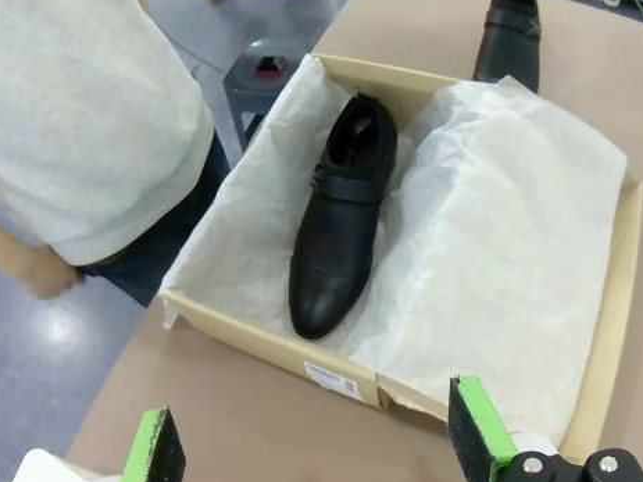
Between the spot at pixel (284, 206) and the spot at pixel (463, 481), the nearer to the camera turns out to be the spot at pixel (463, 481).
The camera is separated from the spot at pixel (36, 277) by 66.6 cm.
In camera coordinates, the spot at pixel (464, 165) has a depth of 45.5 cm.
